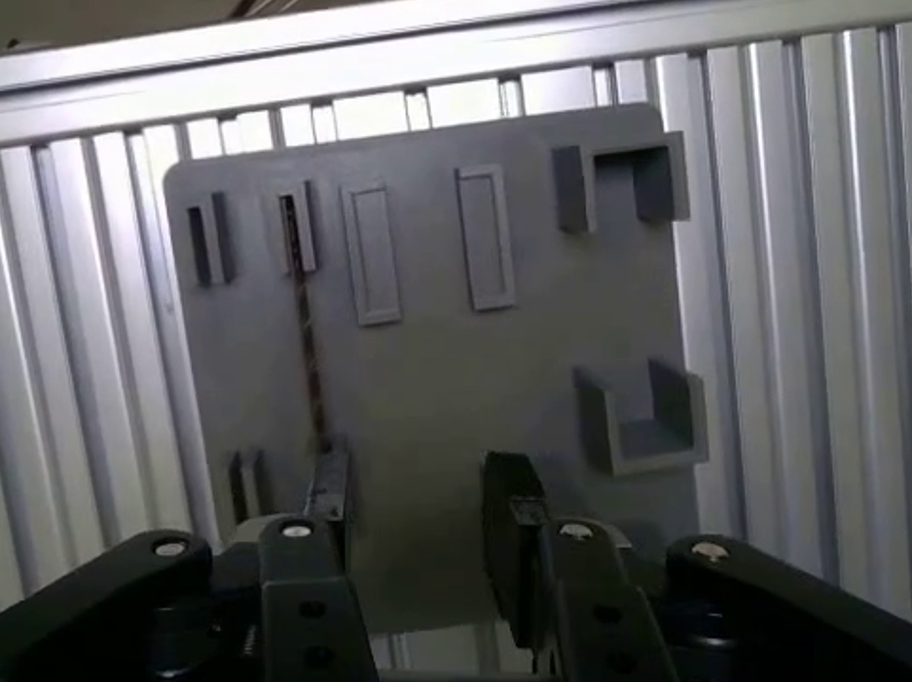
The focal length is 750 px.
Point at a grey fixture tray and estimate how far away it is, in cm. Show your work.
Position in the image: (492, 262)
Edges: (419, 135), (482, 618)
Size in the image = √((482 − 419)² + (618 − 135)²) = 487 px
True size ≈ 21.3 cm
Distance from the camera = focal length × true size / size in the image = 750 × 21.3 / 487 = 32.8 cm
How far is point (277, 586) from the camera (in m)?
0.096
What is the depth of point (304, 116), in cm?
31.2
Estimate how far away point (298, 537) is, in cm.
11.2
